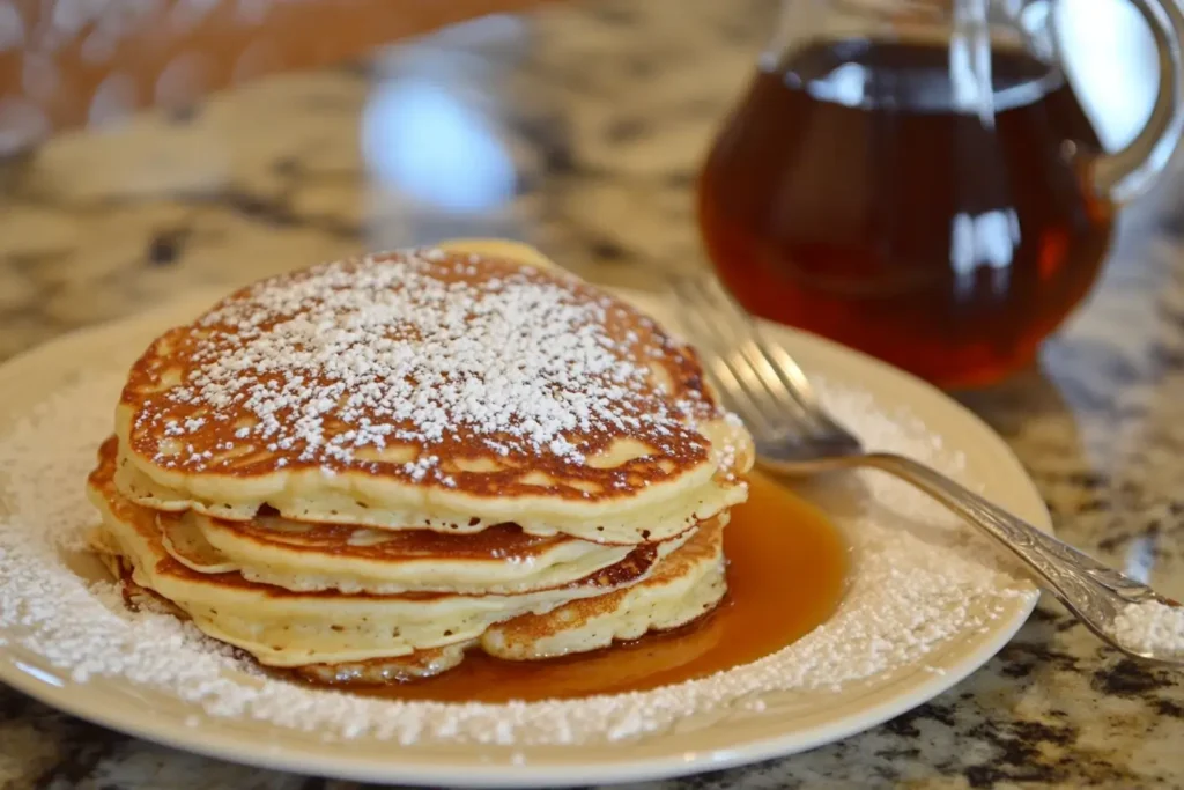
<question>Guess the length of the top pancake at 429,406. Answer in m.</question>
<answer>0.120 metres.</answer>
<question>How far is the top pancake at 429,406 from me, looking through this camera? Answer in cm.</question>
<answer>39.1 centimetres.</answer>
